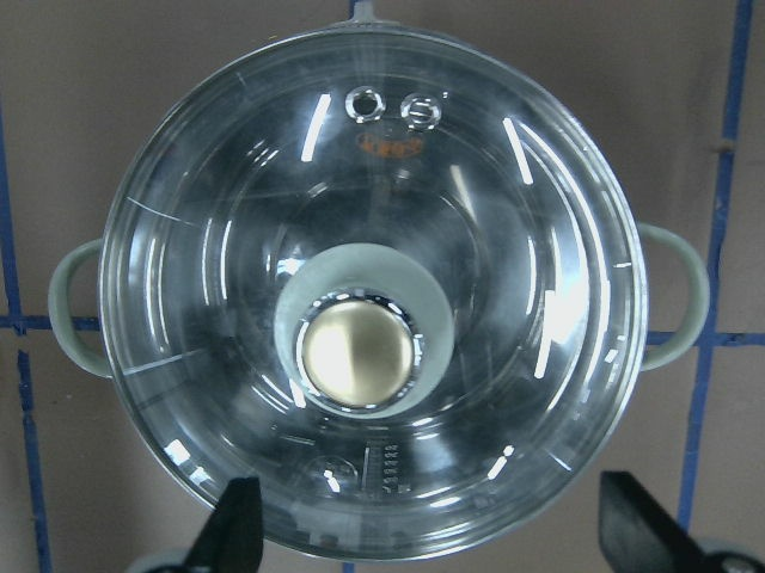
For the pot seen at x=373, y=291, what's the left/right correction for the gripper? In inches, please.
Left: 0.6in
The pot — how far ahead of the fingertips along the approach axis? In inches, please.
1.3in
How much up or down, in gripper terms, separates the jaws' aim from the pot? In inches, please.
Up: 2.1in
